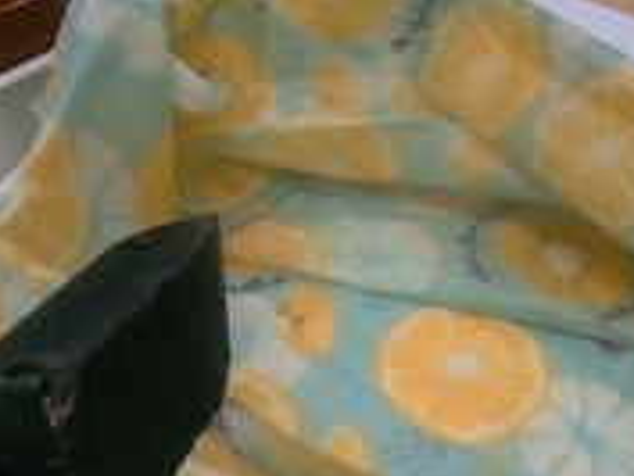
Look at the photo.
Input: Judging from the image, how far is the spot at pixel (524, 270) from the cloth at (510, 241)?
Output: 13 millimeters.
Input: Tell me the distance from the viewpoint to the cloth at (510, 241).
Output: 260 millimeters.
Input: Need depth of the spot at pixel (145, 356) from the camera.
Output: 79 millimeters.
